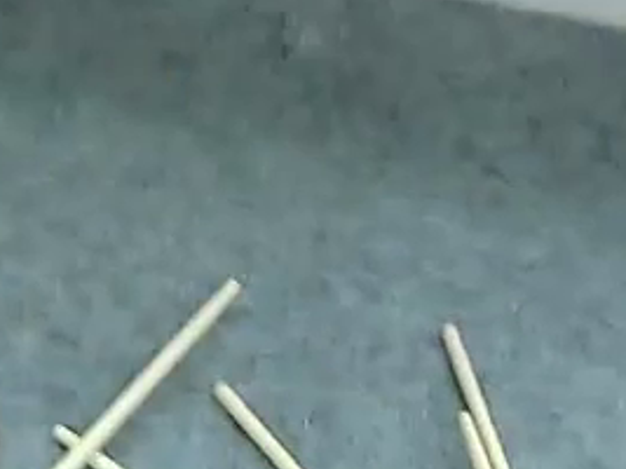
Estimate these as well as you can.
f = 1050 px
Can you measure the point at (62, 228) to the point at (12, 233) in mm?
17
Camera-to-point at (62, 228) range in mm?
388
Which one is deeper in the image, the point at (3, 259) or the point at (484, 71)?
point at (484, 71)
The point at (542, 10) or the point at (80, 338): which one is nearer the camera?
point at (80, 338)
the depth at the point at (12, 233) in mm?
385
